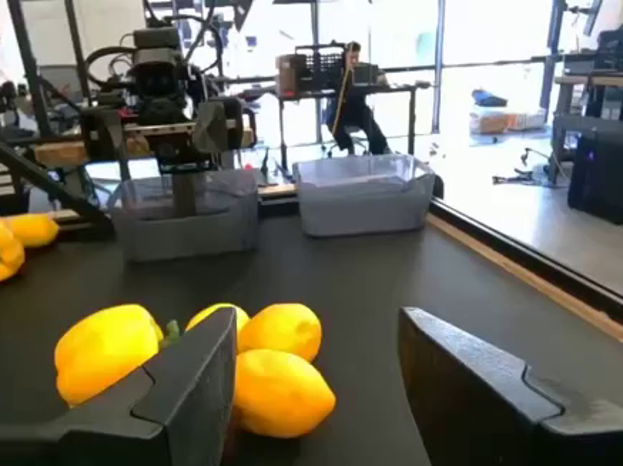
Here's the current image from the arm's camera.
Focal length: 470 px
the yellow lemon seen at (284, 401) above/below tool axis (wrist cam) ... Down: 5.4 inches
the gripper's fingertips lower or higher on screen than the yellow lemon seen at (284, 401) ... Higher
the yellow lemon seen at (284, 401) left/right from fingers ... Left: 0.4 inches
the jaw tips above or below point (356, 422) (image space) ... Above
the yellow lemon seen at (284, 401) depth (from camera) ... 11.6 inches
